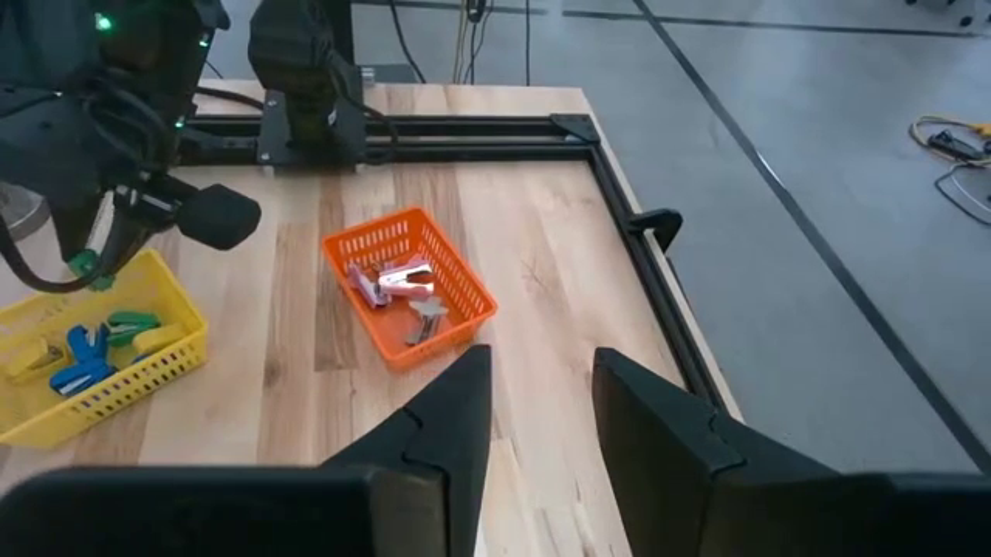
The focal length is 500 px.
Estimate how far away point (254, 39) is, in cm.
49.8
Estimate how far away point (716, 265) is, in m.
1.833
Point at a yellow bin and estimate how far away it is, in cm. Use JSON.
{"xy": [42, 416], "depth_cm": 35.2}
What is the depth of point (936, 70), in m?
3.185
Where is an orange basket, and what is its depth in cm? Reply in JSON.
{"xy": [400, 237], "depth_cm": 53.8}
